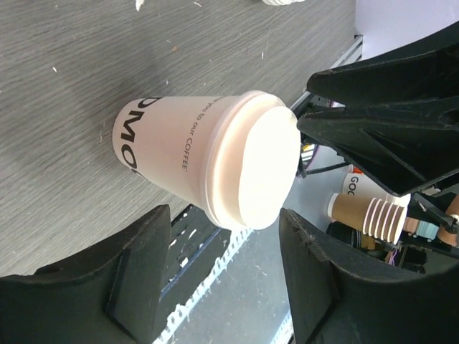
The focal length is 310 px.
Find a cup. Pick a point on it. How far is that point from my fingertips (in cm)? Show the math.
Where the fingertips would meet: pixel (223, 211), depth ≈ 14.9 cm
Cup: pixel (210, 146), depth ≈ 16.8 cm
Ahead = object depth − fingertip depth = 16.8 − 14.9 = 1.9 cm
Right of the fingertips ≈ -0.7 cm
Down from the fingertips ≈ -3.3 cm
Distance = √(ahead² + right² + down²) = √(1.9² + (-0.7)² + (-3.3)²) = 3.9 cm
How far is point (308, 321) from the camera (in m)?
0.093
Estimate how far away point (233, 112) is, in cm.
16.9
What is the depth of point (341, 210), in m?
0.749
